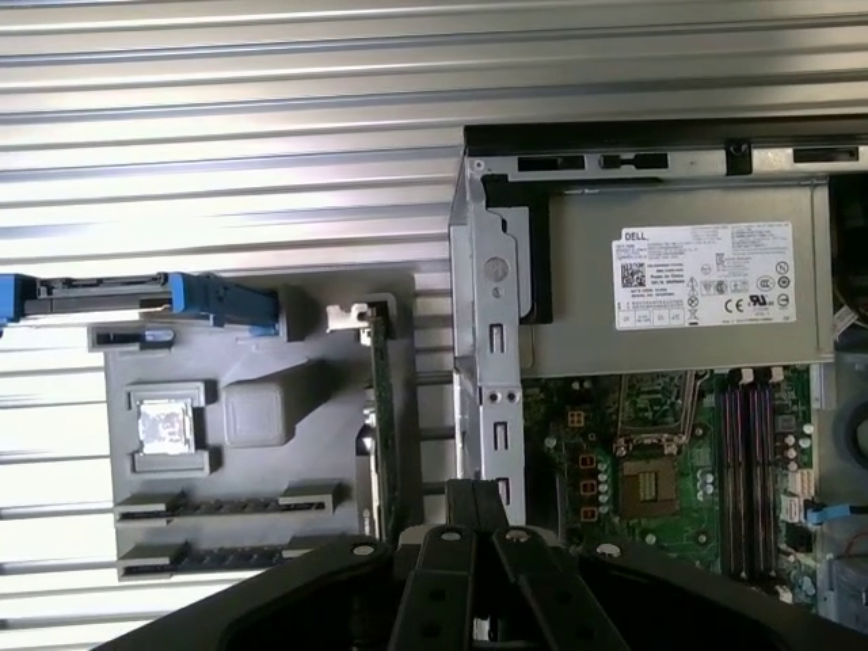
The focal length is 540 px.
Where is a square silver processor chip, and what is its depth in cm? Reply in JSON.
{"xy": [164, 419], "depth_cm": 36.0}
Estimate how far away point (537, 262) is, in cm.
21.0
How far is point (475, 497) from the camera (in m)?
0.148
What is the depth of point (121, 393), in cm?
36.9
